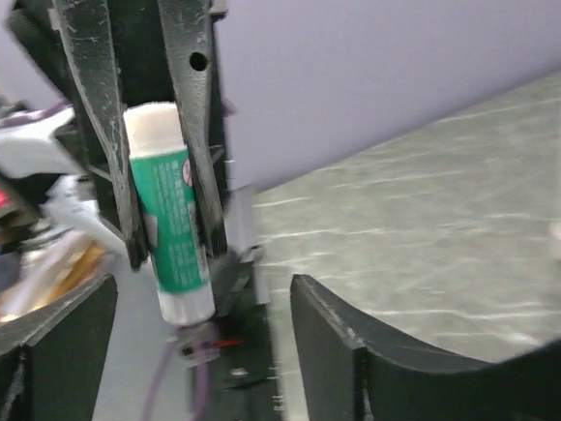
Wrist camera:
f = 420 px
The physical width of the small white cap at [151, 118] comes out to 1.7 cm.
